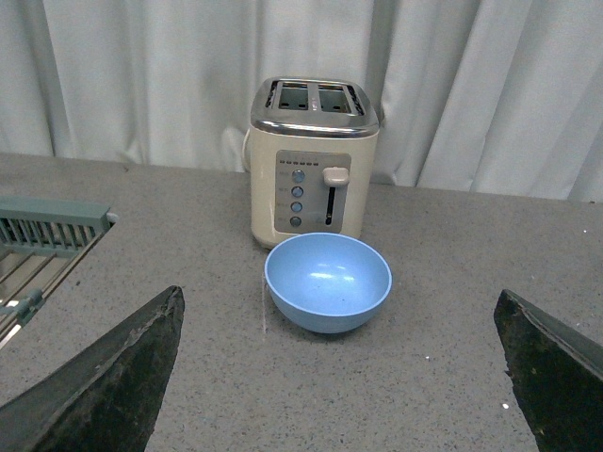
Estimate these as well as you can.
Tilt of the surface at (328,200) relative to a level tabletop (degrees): 87
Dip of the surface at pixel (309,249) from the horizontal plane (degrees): 69
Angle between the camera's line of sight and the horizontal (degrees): 32
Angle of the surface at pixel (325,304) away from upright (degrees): 89
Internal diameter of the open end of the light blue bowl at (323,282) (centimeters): 13.1
